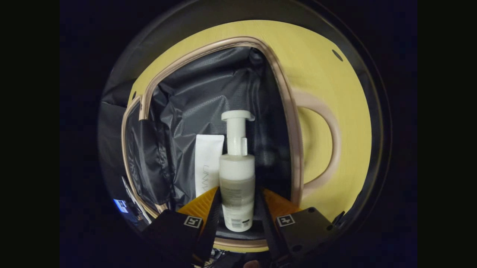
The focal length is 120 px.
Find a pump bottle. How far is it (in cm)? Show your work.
Pixel: (236, 175)
Edge pixels: (219, 171), (254, 170)
Size in the image = sqrt((254 - 219)**2 + (171 - 170)**2) = 35 px
Physical size ~ 3.6 cm
Distance from the camera = focal length * physical size / size in the image = 120 * 3.6 / 35 = 12.3 cm
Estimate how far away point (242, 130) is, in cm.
12.1
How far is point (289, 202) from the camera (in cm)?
9.7
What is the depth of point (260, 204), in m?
0.107
